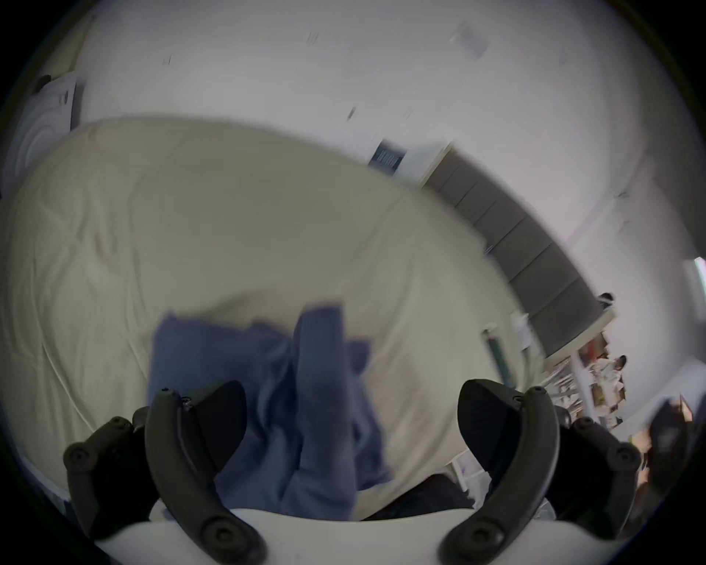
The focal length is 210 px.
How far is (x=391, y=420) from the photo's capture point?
0.709 ft

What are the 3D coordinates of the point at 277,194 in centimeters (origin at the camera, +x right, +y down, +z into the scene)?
(-14.7, -17.3, 36.5)

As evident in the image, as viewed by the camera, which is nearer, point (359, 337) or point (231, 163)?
point (359, 337)

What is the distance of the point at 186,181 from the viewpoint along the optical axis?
0.26 meters

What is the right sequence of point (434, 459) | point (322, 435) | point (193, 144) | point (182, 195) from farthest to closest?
point (193, 144) > point (182, 195) > point (434, 459) > point (322, 435)

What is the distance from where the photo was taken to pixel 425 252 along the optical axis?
0.52 metres

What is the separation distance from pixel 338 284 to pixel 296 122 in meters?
0.93

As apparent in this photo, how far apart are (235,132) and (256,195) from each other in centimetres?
42.9

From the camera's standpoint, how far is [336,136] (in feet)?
2.93

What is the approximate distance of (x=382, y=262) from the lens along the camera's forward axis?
0.40m

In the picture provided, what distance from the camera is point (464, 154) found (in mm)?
1105

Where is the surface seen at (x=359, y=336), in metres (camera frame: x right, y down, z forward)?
(0.008, 0.070, 0.269)

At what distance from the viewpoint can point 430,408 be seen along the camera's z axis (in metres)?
0.25

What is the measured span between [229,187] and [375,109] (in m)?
0.93

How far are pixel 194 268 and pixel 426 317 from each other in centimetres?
37.3

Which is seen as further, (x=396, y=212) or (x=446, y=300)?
(x=396, y=212)

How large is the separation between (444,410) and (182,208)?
49.5 centimetres

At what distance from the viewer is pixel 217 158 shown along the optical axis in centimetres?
34.7

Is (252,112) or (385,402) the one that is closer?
(385,402)

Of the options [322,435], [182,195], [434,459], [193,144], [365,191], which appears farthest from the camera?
[365,191]

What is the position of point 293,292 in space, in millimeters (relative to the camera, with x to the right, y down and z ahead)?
(-76, 12, 257)

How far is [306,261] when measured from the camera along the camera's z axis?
30.1 cm

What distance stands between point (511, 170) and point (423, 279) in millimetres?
1686
